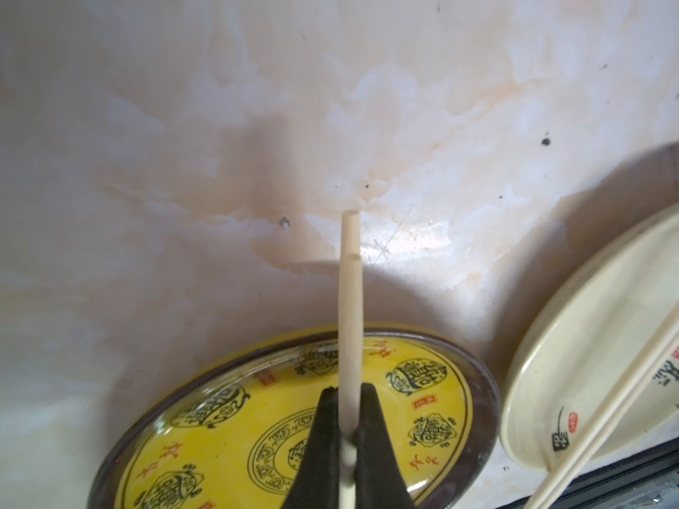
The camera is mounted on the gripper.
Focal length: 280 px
Q1. Am I right that the spot at pixel (105, 110) is closer to the camera than the yellow plate near (240, 418), or not? True or false?
A1. True

Q2. Of the spot at pixel (541, 161) and the spot at pixel (296, 434), which one is farther from the camera?
A2. The spot at pixel (296, 434)

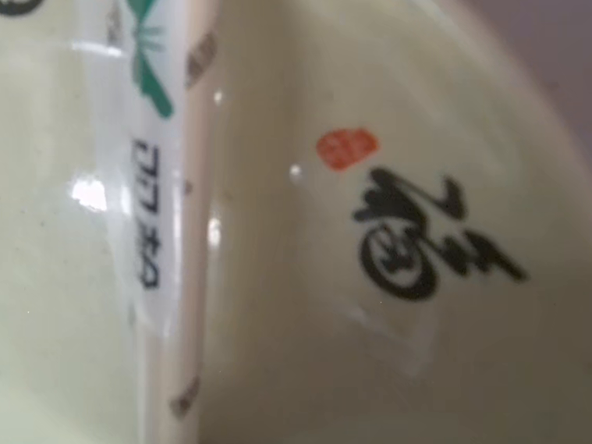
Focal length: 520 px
Q3. Of the spot at pixel (269, 417) and the spot at pixel (502, 299), which one is farther from the camera?
A3. The spot at pixel (269, 417)

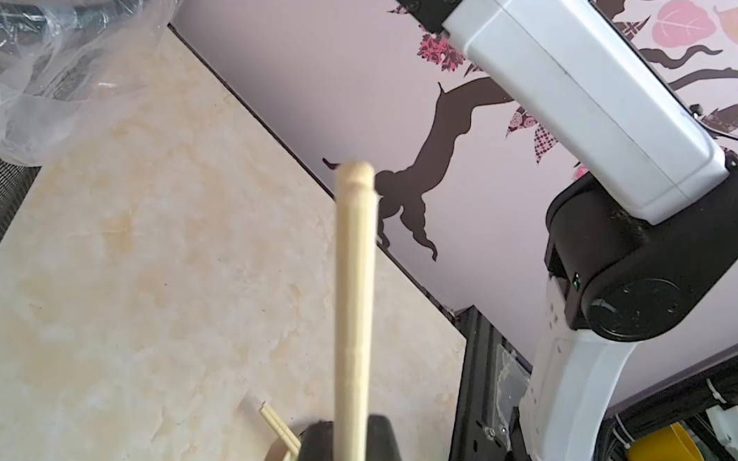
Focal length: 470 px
Q4. Of the spot at pixel (702, 44) and the spot at pixel (123, 4), which one is farther from the camera?
A4. The spot at pixel (702, 44)

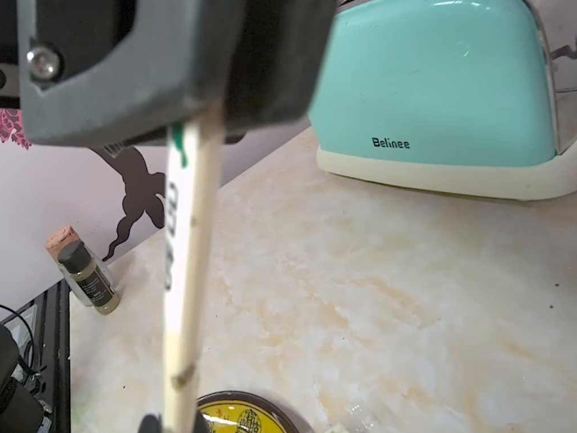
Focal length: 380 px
Q5. Of the spot at pixel (457, 68) and the small bottle near (89, 276), which one is farther from the camera?
A5. The small bottle near (89, 276)

